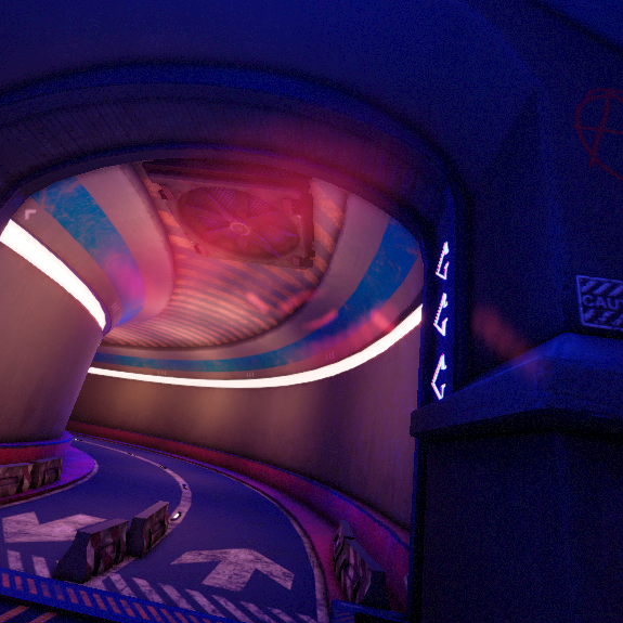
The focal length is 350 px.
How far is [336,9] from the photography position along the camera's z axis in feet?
23.9

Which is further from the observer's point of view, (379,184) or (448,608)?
(379,184)

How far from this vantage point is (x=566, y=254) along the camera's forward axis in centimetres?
394

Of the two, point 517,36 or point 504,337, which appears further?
point 517,36

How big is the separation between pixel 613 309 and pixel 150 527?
432 inches

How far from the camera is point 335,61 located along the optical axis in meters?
8.24

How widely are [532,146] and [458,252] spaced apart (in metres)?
2.32

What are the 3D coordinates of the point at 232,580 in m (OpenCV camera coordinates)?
(-1.85, 6.29, 8.11)

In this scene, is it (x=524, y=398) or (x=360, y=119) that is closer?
(x=524, y=398)

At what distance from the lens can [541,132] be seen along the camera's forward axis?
4.73 m

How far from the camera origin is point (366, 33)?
7.30 metres

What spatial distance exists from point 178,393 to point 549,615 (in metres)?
44.4

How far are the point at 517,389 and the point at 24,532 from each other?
38.8 ft

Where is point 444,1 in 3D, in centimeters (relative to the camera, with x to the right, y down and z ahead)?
(228, -530, 595)

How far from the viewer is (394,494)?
447 inches

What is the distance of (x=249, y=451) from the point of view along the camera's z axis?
3089cm

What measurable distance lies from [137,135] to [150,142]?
39 centimetres

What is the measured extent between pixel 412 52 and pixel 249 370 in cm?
3104

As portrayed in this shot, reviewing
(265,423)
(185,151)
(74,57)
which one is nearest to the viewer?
(74,57)

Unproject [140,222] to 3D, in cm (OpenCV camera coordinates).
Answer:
(-735, -380, 1488)

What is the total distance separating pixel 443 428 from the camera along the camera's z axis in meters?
4.86

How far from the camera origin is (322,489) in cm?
1801

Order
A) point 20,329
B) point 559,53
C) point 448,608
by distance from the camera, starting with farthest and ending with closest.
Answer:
point 20,329 > point 559,53 > point 448,608
